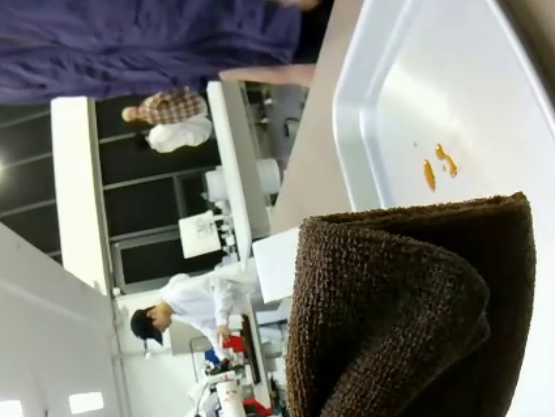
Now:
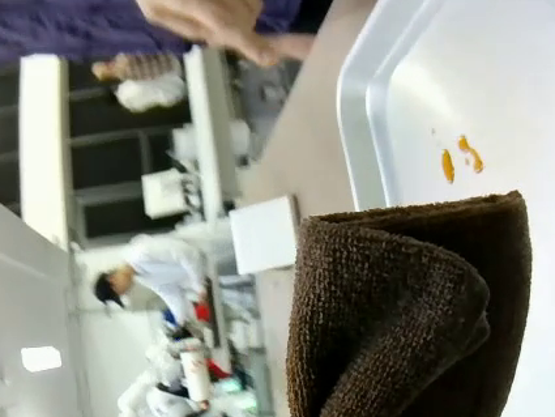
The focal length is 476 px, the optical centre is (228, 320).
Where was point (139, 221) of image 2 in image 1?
[177, 264]
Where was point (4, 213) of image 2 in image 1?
[44, 260]
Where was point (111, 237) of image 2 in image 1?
[151, 280]
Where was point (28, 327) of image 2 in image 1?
[71, 371]
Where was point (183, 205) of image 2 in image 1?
[219, 246]
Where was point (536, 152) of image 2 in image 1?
[498, 146]
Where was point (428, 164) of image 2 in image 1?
[415, 176]
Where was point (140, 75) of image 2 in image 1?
[168, 118]
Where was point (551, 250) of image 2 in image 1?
hidden
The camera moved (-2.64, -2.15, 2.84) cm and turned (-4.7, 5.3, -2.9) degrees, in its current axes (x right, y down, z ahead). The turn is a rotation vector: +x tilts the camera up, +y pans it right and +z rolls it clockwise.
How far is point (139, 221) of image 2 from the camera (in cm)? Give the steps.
Same point in image 1: (177, 264)
Lens distortion: small
Corrected for the turn = (177, 264) rotated by (4.7, -5.3, 2.9) degrees = (135, 219)
Disparity in x = 135 - 139 = -4 px, too small to triangulate
Depth by eye ~ 600.3 cm
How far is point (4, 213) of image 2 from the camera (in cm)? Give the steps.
Same point in image 1: (44, 260)
Lens distortion: too large to triangulate
Depth by eye ~ 387.2 cm
